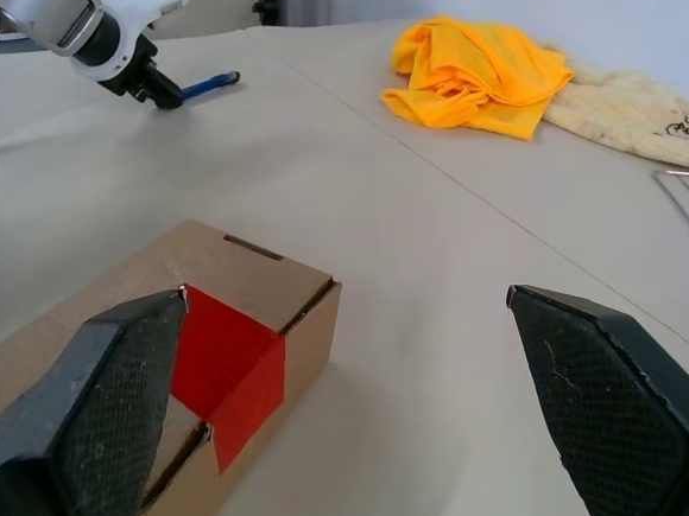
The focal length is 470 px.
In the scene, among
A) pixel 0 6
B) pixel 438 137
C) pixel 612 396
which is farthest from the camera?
pixel 438 137

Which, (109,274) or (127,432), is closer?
(127,432)

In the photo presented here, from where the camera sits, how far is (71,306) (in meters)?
0.190

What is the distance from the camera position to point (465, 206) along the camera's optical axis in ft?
1.283

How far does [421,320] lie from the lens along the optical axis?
283 mm

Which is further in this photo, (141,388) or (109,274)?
(109,274)

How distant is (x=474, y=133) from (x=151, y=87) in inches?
13.16

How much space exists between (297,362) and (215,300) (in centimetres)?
4.5

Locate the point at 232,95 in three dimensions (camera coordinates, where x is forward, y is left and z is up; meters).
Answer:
(0.540, 0.129, 0.188)

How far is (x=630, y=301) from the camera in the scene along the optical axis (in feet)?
1.031

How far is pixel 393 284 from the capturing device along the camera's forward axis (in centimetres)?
30.8

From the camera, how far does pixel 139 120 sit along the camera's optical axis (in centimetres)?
47.2

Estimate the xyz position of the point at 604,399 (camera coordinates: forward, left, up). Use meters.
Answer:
(0.071, -0.039, -0.021)

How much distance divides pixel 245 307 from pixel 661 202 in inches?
15.75

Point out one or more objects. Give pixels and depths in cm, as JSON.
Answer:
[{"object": "blue stub", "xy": [208, 86], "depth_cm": 53.3}]

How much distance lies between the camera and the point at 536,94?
549 mm

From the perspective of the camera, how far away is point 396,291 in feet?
0.993

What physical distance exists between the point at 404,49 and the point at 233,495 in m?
0.555
